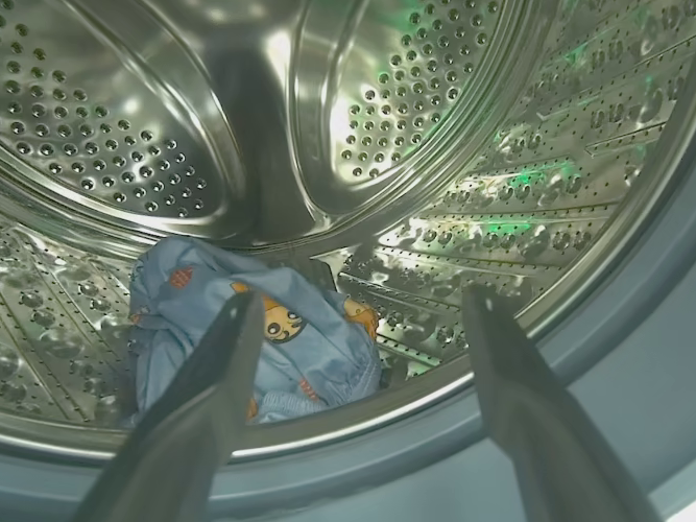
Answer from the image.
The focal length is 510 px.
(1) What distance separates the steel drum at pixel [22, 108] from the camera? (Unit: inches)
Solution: ~14.7 inches.
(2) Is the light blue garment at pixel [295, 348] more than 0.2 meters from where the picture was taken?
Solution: Yes.
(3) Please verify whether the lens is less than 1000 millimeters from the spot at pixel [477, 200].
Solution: Yes.
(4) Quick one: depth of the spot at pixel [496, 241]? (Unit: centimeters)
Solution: ~38.9 centimeters.
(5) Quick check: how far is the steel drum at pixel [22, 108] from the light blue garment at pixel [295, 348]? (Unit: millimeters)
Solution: ~268 millimeters.
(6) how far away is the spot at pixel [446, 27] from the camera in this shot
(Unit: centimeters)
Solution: ~39.0 centimeters.
